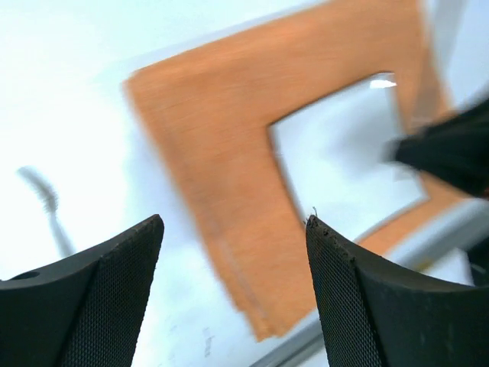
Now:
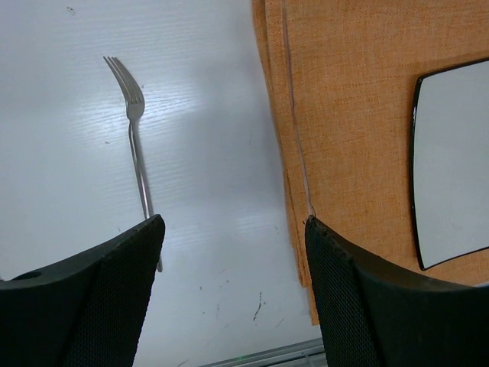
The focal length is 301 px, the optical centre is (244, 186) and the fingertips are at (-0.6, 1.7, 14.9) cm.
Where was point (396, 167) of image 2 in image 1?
[279, 192]
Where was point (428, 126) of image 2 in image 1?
[291, 157]
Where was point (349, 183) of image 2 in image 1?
[248, 215]
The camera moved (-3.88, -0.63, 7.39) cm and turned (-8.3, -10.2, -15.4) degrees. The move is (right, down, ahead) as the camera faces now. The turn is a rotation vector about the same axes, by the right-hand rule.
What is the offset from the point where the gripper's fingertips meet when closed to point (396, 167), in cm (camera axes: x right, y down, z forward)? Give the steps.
In image 1: (279, 192)
Lens distortion: small
Without the rotation = (279, 192) rotated by (8.3, 10.2, 15.4) degrees = (338, 165)
Parallax in x = 338 - 396 = -58 px
Pixels from centre = 338 - 244 = 94 px
Depth = (focal length × move right - pixels from centre × move ahead) / parallax = (301 × (-3.88) - 94 × 7.39) / (-58) = (-1167.88 - 694.66) / (-58) = -1862.54 / (-58) = 32.1 cm
Right of the camera ≈ 16.4 cm
Down from the camera ≈ -2.1 cm
Offset = (right, down, depth) - fingertips = (16.4, -2.1, 32.1) - (-0.6, 1.7, 14.9) = (17.0, -3.8, 17.2) cm
Between the fingers? no
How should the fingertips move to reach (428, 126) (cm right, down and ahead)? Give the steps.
In image 1: (291, 157)
Lens distortion: small
Without the rotation = (291, 157) rotated by (8.3, 10.2, 15.4) degrees = (362, 132)
Parallax in x = 362 - 428 = -66 px
Pixels from centre = 362 - 244 = 118 px
Depth = (focal length × move right - pixels from centre × move ahead) / parallax = (301 × (-3.88) - 118 × 7.39) / (-66) = (-1167.88 - 872.02) / (-66) = -2039.9 / (-66) = 30.9 cm
Right of the camera ≈ 19.1 cm
Down from the camera ≈ -6.2 cm
Offset = (right, down, depth) - fingertips = (19.1, -6.2, 30.9) - (-0.6, 1.7, 14.9) = (19.7, -7.9, 16.0) cm
Between the fingers? no
